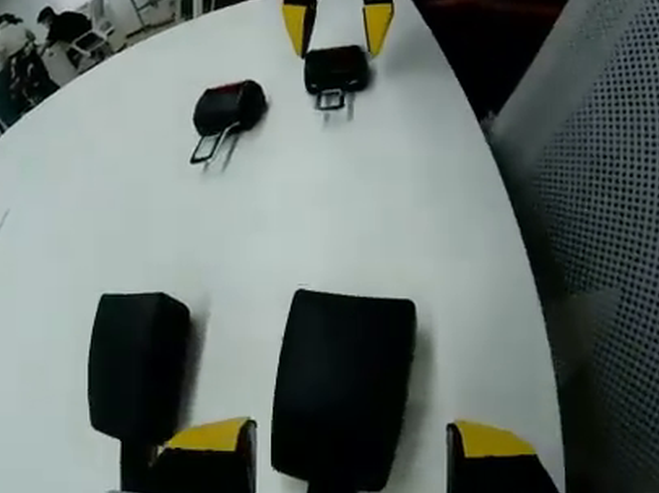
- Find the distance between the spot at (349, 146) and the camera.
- roughly 215 millimetres
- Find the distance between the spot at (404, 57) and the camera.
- roughly 269 millimetres
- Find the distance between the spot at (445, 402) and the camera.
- roughly 129 millimetres
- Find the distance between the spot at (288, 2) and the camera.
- roughly 222 millimetres
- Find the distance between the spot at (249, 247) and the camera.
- roughly 187 millimetres
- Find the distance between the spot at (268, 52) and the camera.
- roughly 316 millimetres
